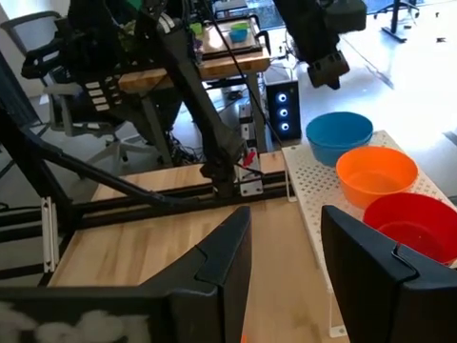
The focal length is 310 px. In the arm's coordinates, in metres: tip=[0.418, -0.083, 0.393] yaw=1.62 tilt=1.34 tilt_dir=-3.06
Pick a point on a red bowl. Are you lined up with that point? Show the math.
Red bowl: at (419, 222)
Going straight down, the gripper lands: below the picture
Offset right in the picture ~ 0.163 m
Offset up in the picture ~ 0.227 m
Picture right, in the arm's axes = (cos(yaw), sin(yaw)) = (cos(1.62), sin(1.62)) = (-0.049, 0.999)
Picture up, in the arm's axes = (-sin(yaw), cos(yaw)) = (-0.999, -0.049)
Move = offset right * picture right + offset up * picture up = 0.163 * (-0.049, 0.999) + 0.227 * (-0.999, -0.049) = (-0.235, 0.152) m
Goal = tip + move = (0.418, -0.083) + (-0.235, 0.152) = (0.183, 0.069) m
Distance to move = sqrt((-0.235)**2 + 0.152**2) = 0.280 m
Lined up (within 0.02 m)? 0.280 >= 0.02, so no
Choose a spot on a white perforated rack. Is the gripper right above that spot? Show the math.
White perforated rack: at (315, 181)
Going straight down, the gripper lands: below the picture
Offset right in the picture ~ 0.039 m
Offset up in the picture ~ 0.349 m
Picture right, in the arm's axes = (cos(yaw), sin(yaw)) = (cos(1.62), sin(1.62)) = (-0.049, 0.999)
Picture up, in the arm's axes = (-sin(yaw), cos(yaw)) = (-0.999, -0.049)
Move = offset right * picture right + offset up * picture up = 0.039 * (-0.049, 0.999) + 0.349 * (-0.999, -0.049) = (-0.351, 0.022) m
Goal = tip + move = (0.418, -0.083) + (-0.351, 0.022) = (0.067, -0.061) m
Distance to move = sqrt((-0.351)**2 + 0.022**2) = 0.352 m
Lined up (within 0.02 m)? 0.352 >= 0.02, so no
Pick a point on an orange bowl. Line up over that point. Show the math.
Orange bowl: at (376, 170)
Going straight down, the gripper lands: below the picture
Offset right in the picture ~ 0.139 m
Offset up in the picture ~ 0.342 m
Picture right, in the arm's axes = (cos(yaw), sin(yaw)) = (cos(1.62), sin(1.62)) = (-0.049, 0.999)
Picture up, in the arm's axes = (-sin(yaw), cos(yaw)) = (-0.999, -0.049)
Move = offset right * picture right + offset up * picture up = 0.139 * (-0.049, 0.999) + 0.342 * (-0.999, -0.049) = (-0.348, 0.122) m
Goal = tip + move = (0.418, -0.083) + (-0.348, 0.122) = (0.070, 0.039) m
Distance to move = sqrt((-0.348)**2 + 0.122**2) = 0.369 m
Lined up already (within 0.02 m)? 0.369 >= 0.02, so no
